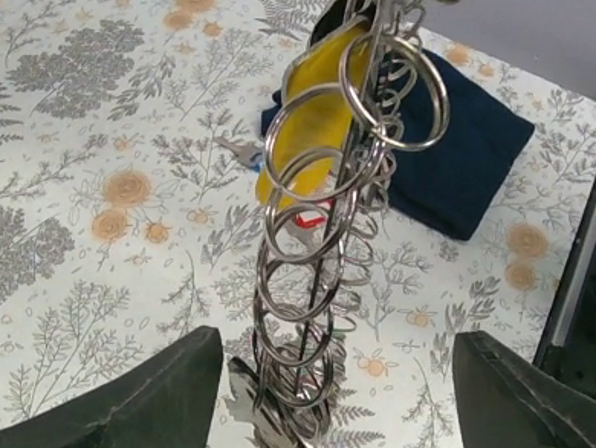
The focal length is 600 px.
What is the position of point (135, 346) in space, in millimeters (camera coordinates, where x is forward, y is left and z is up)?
(438, 118, -89)

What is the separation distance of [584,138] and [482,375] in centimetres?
57.5

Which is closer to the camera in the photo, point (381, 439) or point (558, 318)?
point (381, 439)

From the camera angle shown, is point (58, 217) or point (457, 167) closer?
point (58, 217)

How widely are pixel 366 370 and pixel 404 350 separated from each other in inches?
1.39

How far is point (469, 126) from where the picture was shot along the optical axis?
55.8 centimetres

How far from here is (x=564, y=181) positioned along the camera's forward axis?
1.882 feet

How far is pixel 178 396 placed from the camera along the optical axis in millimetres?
114

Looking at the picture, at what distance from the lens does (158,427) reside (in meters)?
0.101

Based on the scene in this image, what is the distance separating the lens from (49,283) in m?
0.465

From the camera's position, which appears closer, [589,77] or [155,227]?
[155,227]

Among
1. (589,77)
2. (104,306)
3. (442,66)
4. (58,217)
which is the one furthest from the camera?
(589,77)

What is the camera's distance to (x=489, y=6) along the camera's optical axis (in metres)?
0.703

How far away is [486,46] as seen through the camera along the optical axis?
0.736 m

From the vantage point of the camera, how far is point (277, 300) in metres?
0.469

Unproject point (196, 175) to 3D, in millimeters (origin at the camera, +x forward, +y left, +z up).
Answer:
(541, 89, 42)

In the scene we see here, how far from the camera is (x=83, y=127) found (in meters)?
0.565

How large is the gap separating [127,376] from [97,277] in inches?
15.07

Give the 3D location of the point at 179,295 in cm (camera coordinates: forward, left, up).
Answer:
(46.6, 9.1, -5.6)

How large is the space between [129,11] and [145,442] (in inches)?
25.84

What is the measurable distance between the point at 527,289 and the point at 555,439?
445 mm

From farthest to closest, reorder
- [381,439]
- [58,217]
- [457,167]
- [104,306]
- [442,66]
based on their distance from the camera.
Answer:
[442,66] → [457,167] → [58,217] → [104,306] → [381,439]

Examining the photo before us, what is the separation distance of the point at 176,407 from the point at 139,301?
36.2cm
